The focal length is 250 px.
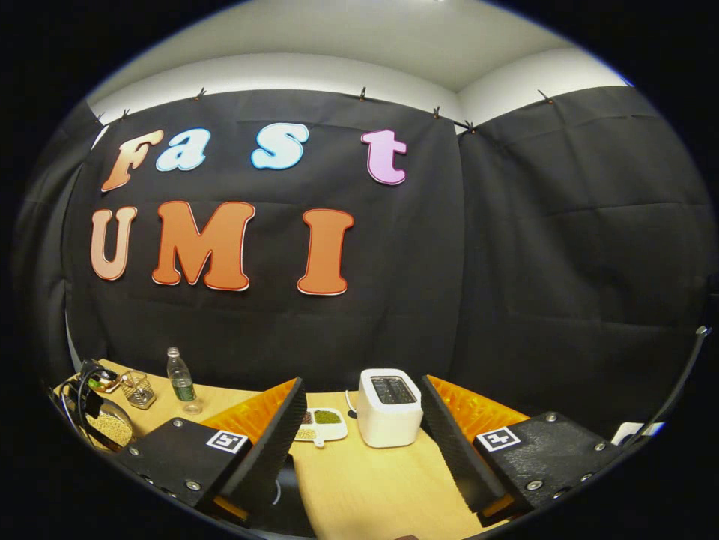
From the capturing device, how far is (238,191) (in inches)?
26.52

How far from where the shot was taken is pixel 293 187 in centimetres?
72.4

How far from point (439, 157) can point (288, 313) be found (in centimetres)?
90.5

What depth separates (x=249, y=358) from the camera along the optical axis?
68.2 cm

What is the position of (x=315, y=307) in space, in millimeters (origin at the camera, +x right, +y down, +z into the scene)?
(-135, 130, 746)

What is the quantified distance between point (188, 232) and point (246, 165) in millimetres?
304

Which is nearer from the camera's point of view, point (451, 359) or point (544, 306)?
point (544, 306)

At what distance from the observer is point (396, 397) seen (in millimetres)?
454

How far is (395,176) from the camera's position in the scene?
0.827 meters

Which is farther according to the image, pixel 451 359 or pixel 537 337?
pixel 451 359

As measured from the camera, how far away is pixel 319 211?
0.747 metres

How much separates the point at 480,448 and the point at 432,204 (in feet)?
3.031

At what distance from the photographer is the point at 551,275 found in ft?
1.983

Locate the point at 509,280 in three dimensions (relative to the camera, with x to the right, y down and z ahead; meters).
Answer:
(0.518, 0.026, 0.741)

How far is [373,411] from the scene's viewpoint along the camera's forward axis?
1.385ft

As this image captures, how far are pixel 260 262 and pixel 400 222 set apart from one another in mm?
480
